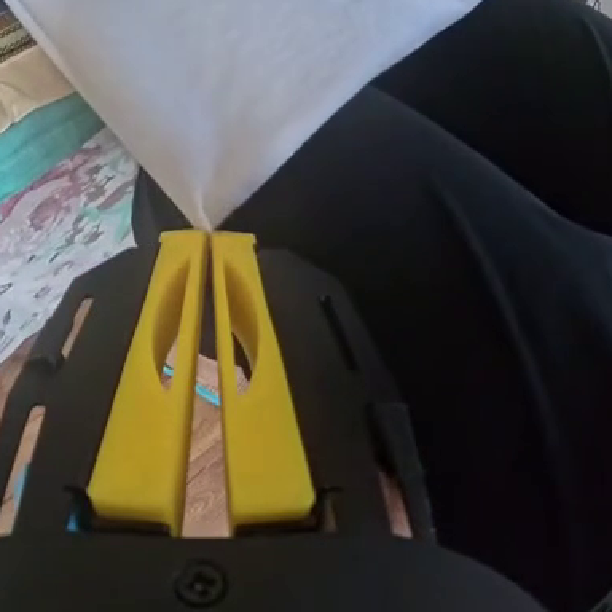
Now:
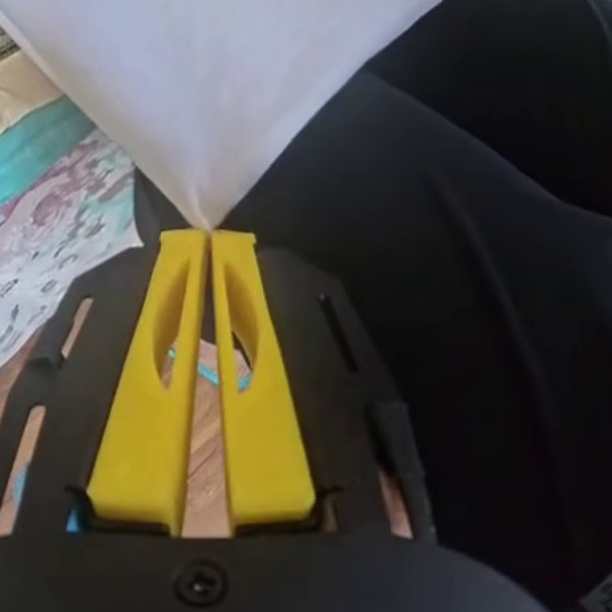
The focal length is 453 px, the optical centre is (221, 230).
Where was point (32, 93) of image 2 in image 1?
[39, 91]
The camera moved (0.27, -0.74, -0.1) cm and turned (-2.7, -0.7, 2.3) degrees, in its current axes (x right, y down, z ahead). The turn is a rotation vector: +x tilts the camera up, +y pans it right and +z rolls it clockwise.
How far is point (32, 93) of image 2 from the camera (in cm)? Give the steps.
In image 1: (39, 91)
Lens distortion: too large to triangulate
Estimated depth ≈ 20.6 cm
